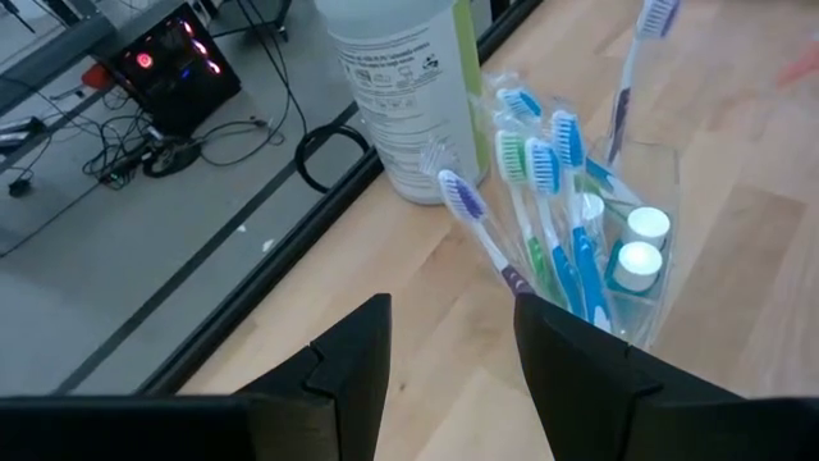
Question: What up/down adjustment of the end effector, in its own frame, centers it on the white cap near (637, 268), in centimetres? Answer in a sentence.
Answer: The up/down offset of the white cap near (637, 268) from the tool axis, in gripper coordinates, is 4.0 cm down.

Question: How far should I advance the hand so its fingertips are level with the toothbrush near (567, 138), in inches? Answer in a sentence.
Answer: The axial distance from the jaws to the toothbrush near (567, 138) is 4.4 in.

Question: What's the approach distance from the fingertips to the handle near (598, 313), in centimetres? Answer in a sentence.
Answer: Only counting the approach direction, the handle near (598, 313) is forward of the fingertip plane by 11.3 cm.

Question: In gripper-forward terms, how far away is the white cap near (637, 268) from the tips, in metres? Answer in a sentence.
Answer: In the pointing direction, the distance still to close between the jaws and the white cap near (637, 268) is 0.112 m.

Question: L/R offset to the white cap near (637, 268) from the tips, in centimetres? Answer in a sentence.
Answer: Compared with the fingertips, the white cap near (637, 268) sits off to the side by 11.4 cm right.

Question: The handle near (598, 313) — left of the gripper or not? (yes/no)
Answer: no

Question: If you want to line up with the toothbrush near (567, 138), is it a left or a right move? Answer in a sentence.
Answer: To reach the toothbrush near (567, 138), the hand has to go right.

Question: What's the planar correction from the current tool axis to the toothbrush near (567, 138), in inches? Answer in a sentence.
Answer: To center the toothbrush near (567, 138) on the tool axis, the gripper moves 2.6 in right and 1.2 in up.

